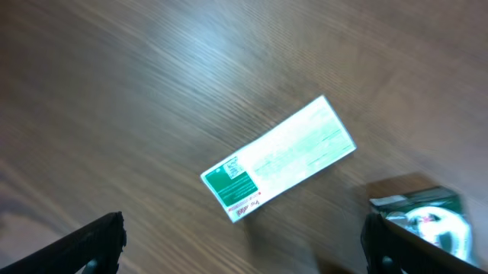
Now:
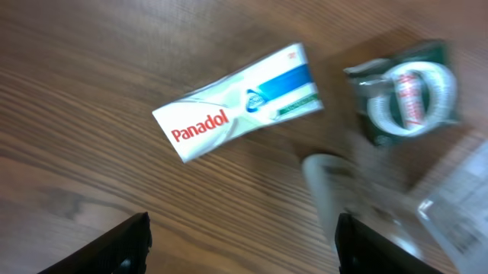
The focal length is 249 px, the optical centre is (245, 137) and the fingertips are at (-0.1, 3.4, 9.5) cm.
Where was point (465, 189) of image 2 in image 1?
out of view
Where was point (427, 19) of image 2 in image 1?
[439, 169]
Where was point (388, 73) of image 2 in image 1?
[411, 213]
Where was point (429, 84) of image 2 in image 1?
[449, 230]
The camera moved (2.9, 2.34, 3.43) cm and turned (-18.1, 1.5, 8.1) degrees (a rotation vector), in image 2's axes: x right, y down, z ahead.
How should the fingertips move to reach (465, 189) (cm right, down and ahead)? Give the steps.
In image 1: out of view, so can't triangulate
Depth by eye ≈ 22.0 cm
Right of the camera ≈ 19.8 cm
Down from the camera ≈ 4.6 cm
From the fingertips = (right, down, depth) - fingertips = (19.8, 4.6, 22.0) - (-0.1, 3.4, 9.5) = (19.9, 1.2, 12.5) cm
If I closed now, would that point be between the fingertips? no
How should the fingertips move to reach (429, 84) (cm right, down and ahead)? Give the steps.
In image 1: (449, 230)
Lens distortion: small
With the camera's turn undone = (449, 230) rotated by (18.1, -1.5, -8.1) degrees = (434, 120)
Parallax in y = 120 - 84 = 36 px
Pixels from centre = 120 - 137 = -17 px
Depth = (focal length · move down - pixels from centre · move ahead) / parallax = (249 · 2.34 - (-17) · 3.43) / 36 = (582.66 - (-58.31)) / 36 = 640.97 / 36 = 17.8 cm
Right of the camera ≈ 13.4 cm
Down from the camera ≈ -3.8 cm
From the fingertips = (right, down, depth) - fingertips = (13.4, -3.8, 17.8) - (-0.1, 3.4, 9.5) = (13.5, -7.2, 8.3) cm
If I closed now, would that point be between the fingertips? no
